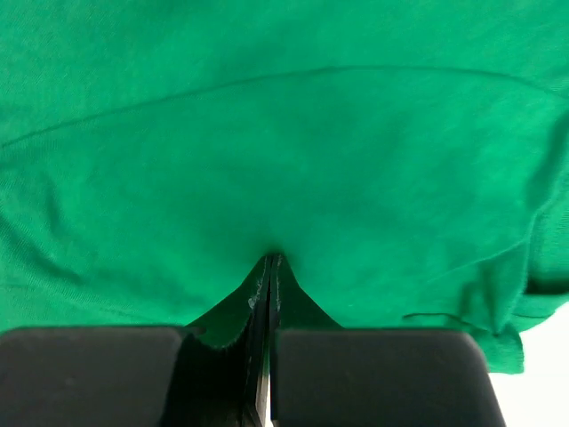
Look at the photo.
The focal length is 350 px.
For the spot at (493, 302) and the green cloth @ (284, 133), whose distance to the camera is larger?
the spot at (493, 302)
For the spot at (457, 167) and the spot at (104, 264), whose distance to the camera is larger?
the spot at (104, 264)
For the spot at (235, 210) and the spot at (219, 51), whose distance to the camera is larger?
the spot at (235, 210)
